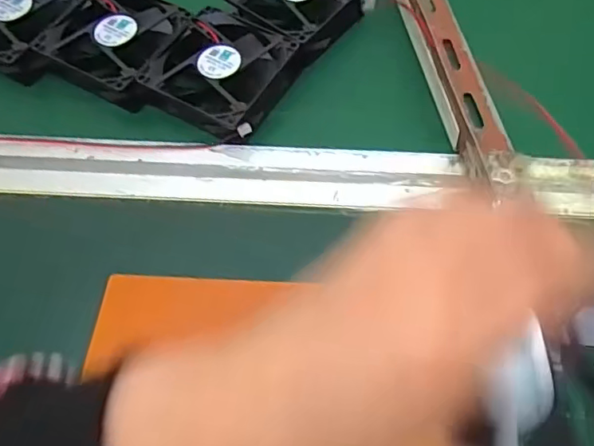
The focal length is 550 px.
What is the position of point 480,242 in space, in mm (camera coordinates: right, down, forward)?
(58, 6, 165)

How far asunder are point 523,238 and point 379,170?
0.188m

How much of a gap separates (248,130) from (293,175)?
44 mm

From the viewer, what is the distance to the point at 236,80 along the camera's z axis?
36.9 cm

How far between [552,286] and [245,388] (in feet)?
0.323

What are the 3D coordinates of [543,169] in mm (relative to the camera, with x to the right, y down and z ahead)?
(157, -34, 328)

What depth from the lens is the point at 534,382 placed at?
0.180m

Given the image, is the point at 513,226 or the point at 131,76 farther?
the point at 131,76

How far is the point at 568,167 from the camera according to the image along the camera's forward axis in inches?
12.92

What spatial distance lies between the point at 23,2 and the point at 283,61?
19.5 centimetres

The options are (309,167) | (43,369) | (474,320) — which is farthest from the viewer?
(309,167)

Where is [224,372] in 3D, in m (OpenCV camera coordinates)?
(-0.021, 0.046, 0.179)

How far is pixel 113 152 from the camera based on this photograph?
1.229 feet

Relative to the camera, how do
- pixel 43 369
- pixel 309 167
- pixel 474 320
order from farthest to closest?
pixel 309 167, pixel 43 369, pixel 474 320

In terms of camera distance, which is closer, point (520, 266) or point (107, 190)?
point (520, 266)

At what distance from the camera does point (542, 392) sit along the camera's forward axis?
0.177m

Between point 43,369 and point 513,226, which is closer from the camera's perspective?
point 513,226

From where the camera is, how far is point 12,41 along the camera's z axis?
396 millimetres

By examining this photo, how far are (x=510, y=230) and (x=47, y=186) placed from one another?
0.305 meters

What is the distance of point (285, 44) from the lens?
370mm

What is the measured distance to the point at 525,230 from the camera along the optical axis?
0.533 ft

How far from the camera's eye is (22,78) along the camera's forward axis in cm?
40.9

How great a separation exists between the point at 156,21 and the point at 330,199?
185 mm
